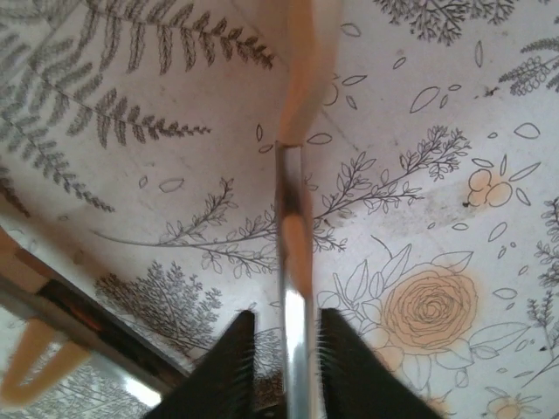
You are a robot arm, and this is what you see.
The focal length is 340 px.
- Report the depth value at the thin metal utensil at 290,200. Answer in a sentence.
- Relative to the camera, the thin metal utensil at 290,200 sits at a depth of 115 mm.
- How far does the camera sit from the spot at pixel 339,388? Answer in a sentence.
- Along the camera's viewing axis, the spot at pixel 339,388 is 68 mm out.
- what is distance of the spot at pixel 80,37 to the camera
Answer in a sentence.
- The spot at pixel 80,37 sits 98 mm from the camera.
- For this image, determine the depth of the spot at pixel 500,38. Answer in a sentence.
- Relative to the camera, the spot at pixel 500,38 sits at a depth of 105 mm.
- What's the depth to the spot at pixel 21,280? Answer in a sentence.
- The spot at pixel 21,280 has a depth from the camera of 105 mm.
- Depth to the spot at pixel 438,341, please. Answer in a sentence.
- The camera sees the spot at pixel 438,341 at a depth of 140 mm.
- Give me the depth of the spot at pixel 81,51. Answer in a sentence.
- Looking through the camera, the spot at pixel 81,51 is about 99 mm away.
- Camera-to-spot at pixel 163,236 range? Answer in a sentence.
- Measured from the camera, the spot at pixel 163,236 is 118 mm away.
